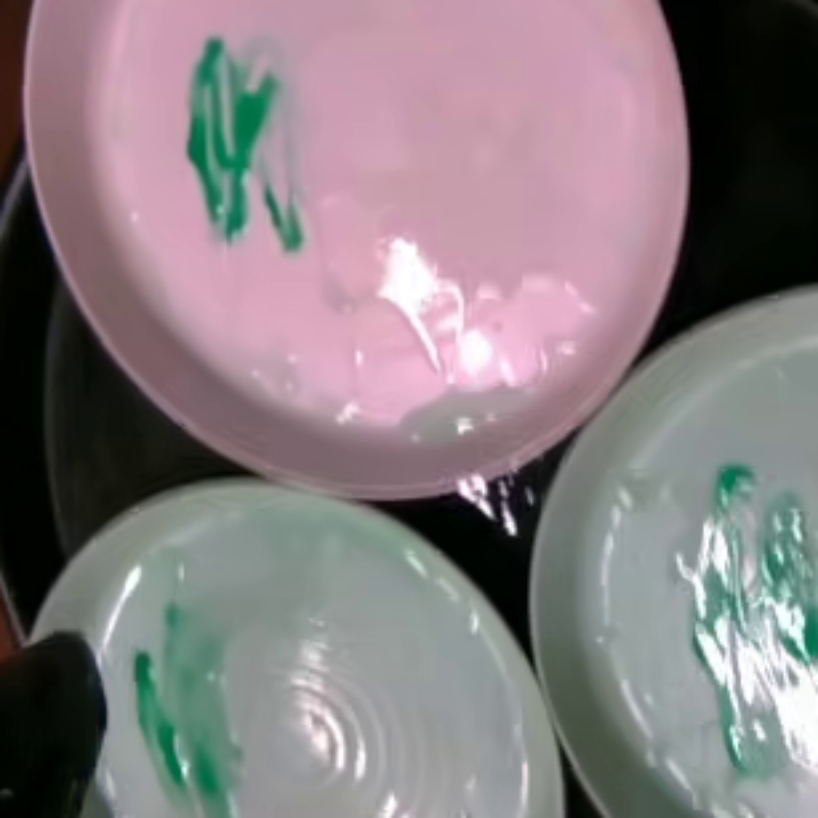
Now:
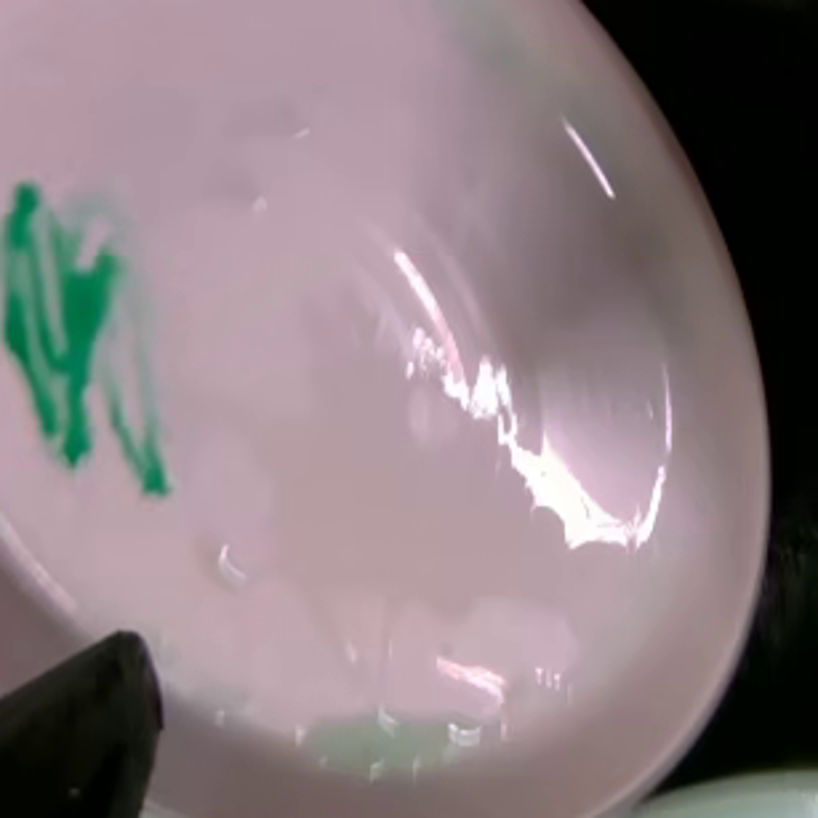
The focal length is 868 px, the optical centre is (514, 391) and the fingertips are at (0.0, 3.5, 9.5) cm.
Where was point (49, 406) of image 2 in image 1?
[217, 194]
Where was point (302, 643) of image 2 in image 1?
[397, 343]
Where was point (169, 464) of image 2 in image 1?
[305, 221]
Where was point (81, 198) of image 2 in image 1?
[253, 42]
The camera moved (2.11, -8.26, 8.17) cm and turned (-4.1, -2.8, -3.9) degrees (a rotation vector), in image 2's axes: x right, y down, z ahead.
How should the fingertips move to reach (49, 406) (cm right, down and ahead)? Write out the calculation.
Match in image 1: (217, 194)
Lens distortion: small
Corrected for the turn = (217, 194) rotated by (4.1, 2.8, 3.9) degrees = (274, 112)
Parallax in y = 112 - 406 = -294 px
Pixels from centre = 112 - 391 = -279 px
Depth = (focal length * move down - pixels from centre * move ahead) / parallax = (868 * (-8.26) - (-279) * 8.17) / (-294) = (-7169.68 - (-2279.43)) / (-294) = -4890.25 / (-294) = 16.6 cm
Right of the camera = (x - centre x) * depth / focal length = (49 - 514) * 16.6 / 868 = -8.9 cm
Down from the camera = (y - centre y) * depth / focal length = (406 - 391) * 16.6 / 868 = 0.3 cm
From the fingertips = (right, down, depth) - fingertips = (-8.9, 0.3, 16.6) - (0.0, 3.5, 9.5) = (-8.9, -3.2, 7.1) cm
Between the fingers? no
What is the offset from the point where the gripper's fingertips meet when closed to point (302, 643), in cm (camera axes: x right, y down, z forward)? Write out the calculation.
Match in image 1: (397, 343)
Lens distortion: small
Corrected for the turn = (397, 343) rotated by (4.1, 2.8, 3.9) degrees = (445, 274)
Parallax in y = 274 - 643 = -369 px
Pixels from centre = 274 - 391 = -117 px
Depth = (focal length * move down - pixels from centre * move ahead) / parallax = (868 * (-8.26) - (-117) * 8.17) / (-369) = (-7169.68 - (-955.89)) / (-369) = -6213.79 / (-369) = 16.8 cm
Right of the camera = (x - centre x) * depth / focal length = (302 - 514) * 16.8 / 868 = -4.1 cm
Down from the camera = (y - centre y) * depth / focal length = (643 - 391) * 16.8 / 868 = 4.9 cm
From the fingertips = (right, down, depth) - fingertips = (-4.1, 4.9, 16.8) - (0.0, 3.5, 9.5) = (-4.1, 1.4, 7.3) cm
Between the fingers? no
